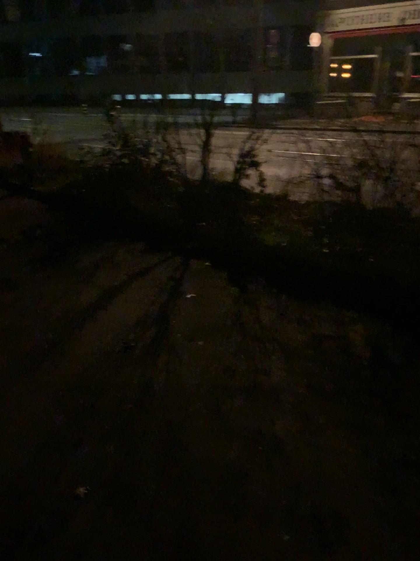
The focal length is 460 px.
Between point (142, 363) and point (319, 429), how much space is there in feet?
3.46

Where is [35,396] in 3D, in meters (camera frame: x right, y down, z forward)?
(-0.89, 0.62, 2.37)

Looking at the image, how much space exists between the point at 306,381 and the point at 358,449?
52 centimetres

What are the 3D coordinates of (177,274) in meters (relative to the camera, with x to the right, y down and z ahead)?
(-0.27, 0.00, 3.96)

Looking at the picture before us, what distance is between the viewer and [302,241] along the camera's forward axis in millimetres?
3848

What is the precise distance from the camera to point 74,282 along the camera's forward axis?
3848 millimetres

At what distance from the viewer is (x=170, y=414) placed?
220cm

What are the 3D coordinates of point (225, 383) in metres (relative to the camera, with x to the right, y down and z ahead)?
(0.09, 0.57, 2.43)

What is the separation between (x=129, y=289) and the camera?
3672mm

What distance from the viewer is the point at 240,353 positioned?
271 centimetres

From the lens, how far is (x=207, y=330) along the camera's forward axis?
2979mm

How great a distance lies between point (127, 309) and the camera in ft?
10.9

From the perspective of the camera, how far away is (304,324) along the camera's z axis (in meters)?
3.02

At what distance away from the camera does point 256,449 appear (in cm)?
197
